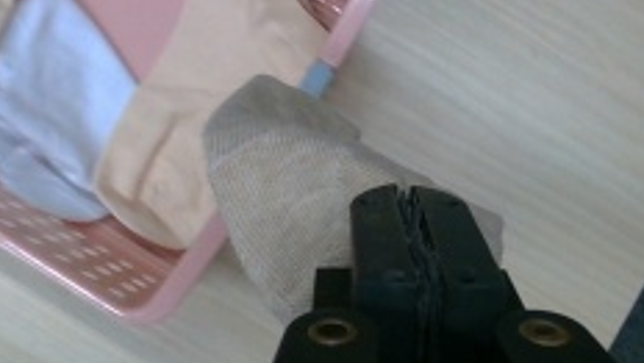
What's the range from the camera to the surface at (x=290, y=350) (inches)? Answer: It's about 2.7 in away.
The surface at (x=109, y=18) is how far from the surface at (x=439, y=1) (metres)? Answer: About 0.194 m, straight-line.
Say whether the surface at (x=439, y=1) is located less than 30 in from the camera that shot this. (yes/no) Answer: Yes.
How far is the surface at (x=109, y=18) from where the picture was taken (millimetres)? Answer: That's 357 mm.
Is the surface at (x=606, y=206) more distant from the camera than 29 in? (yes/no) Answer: No.
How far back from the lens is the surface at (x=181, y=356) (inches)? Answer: About 13.7 in from the camera.
